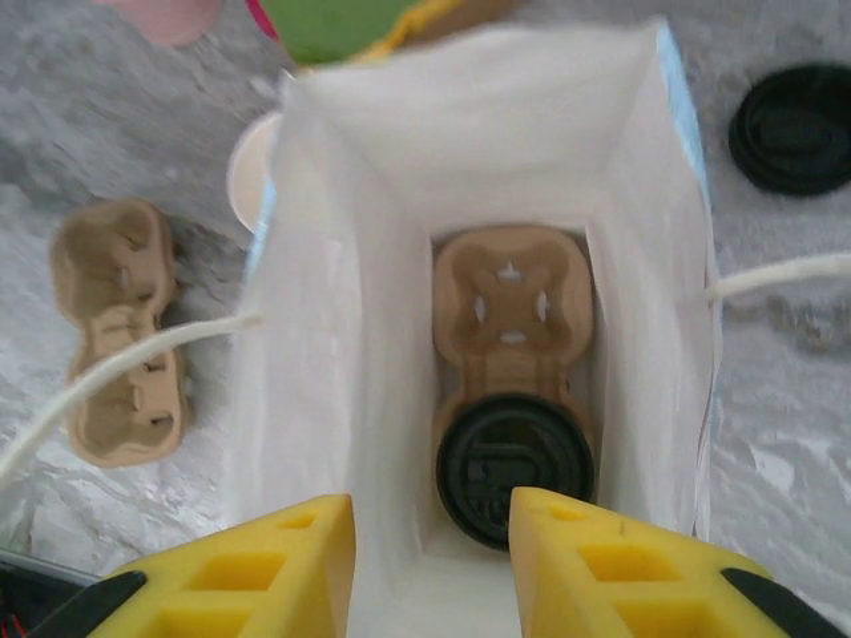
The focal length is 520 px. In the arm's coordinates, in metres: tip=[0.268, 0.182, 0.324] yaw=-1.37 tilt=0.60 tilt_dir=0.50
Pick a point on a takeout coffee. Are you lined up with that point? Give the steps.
Takeout coffee: pixel (515, 465)
Going straight down, the gripper lands at: (506, 427)
Gap right in the picture ≈ 0.005 m
Gap up in the picture ≈ -0.021 m
Picture right, in the arm's axes = (cos(yaw), sin(yaw)) = (cos(-1.37), sin(-1.37)) = (0.199, -0.980)
Picture up, in the arm's axes = (-sin(yaw), cos(yaw)) = (0.980, 0.199)
Move = gap right × picture right + gap up × picture up = 0.005 × (0.199, -0.980) + (-0.021) × (0.980, 0.199) = (-0.020, -0.009) m
Goal = tip + move = (0.268, 0.182) + (-0.020, -0.009) = (0.248, 0.173) m
Length of the move = √((-0.020)² + (-0.009)²) = 0.022 m
Lined up (within 0.02 m)? 0.022 ≥ 0.02, so no
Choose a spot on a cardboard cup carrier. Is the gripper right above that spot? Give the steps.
Cardboard cup carrier: pixel (512, 299)
Going straight down, the gripper lands at: (506, 427)
Gap right in the picture ≈ 0.003 m
Gap up in the picture ≈ 0.088 m
Picture right, in the arm's axes = (cos(yaw), sin(yaw)) = (cos(-1.37), sin(-1.37)) = (0.199, -0.980)
Picture up, in the arm's axes = (-sin(yaw), cos(yaw)) = (0.980, 0.199)
Move = gap right × picture right + gap up × picture up = 0.003 × (0.199, -0.980) + 0.088 × (0.980, 0.199) = (0.087, 0.015) m
Goal = tip + move = (0.268, 0.182) + (0.087, 0.015) = (0.355, 0.197) m
Length of the move = √(0.087² + 0.015²) = 0.088 m
Lined up (within 0.02 m)? 0.088 ≥ 0.02, so no
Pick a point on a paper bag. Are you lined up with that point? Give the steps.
Paper bag: pixel (334, 265)
Going straight down, the gripper lands at: (506, 427)
Gap right in the picture ≈ -0.057 m
Gap up in the picture ≈ 0.072 m
Picture right, in the arm's axes = (cos(yaw), sin(yaw)) = (cos(-1.37), sin(-1.37)) = (0.199, -0.980)
Picture up, in the arm's axes = (-sin(yaw), cos(yaw)) = (0.980, 0.199)
Move = gap right × picture right + gap up × picture up = -0.057 × (0.199, -0.980) + 0.072 × (0.980, 0.199) = (0.059, 0.070) m
Goal = tip + move = (0.268, 0.182) + (0.059, 0.070) = (0.327, 0.252) m
Length of the move = √(0.059² + 0.070²) = 0.092 m
Lined up (within 0.02 m)? 0.092 ≥ 0.02, so no
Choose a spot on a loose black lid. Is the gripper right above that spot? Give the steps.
Loose black lid: pixel (798, 129)
Going straight down, the gripper lands at: (506, 427)
Gap right in the picture ≈ 0.204 m
Gap up in the picture ≈ 0.193 m
Picture right, in the arm's axes = (cos(yaw), sin(yaw)) = (cos(-1.37), sin(-1.37)) = (0.199, -0.980)
Picture up, in the arm's axes = (-sin(yaw), cos(yaw)) = (0.980, 0.199)
Move = gap right × picture right + gap up × picture up = 0.204 × (0.199, -0.980) + 0.193 × (0.980, 0.199) = (0.230, -0.162) m
Goal = tip + move = (0.268, 0.182) + (0.230, -0.162) = (0.498, 0.020) m
Length of the move = √(0.230² + (-0.162)²) = 0.281 m
Lined up (within 0.02 m)? 0.281 ≥ 0.02, so no
